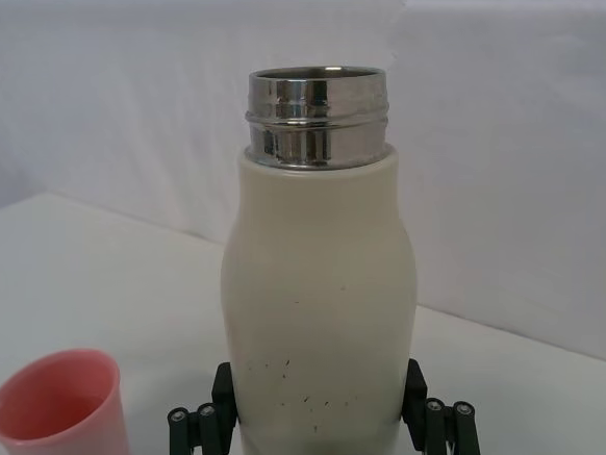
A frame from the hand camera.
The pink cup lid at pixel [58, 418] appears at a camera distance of 263mm.
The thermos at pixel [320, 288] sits 111mm from the camera.
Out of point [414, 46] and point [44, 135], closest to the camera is point [414, 46].
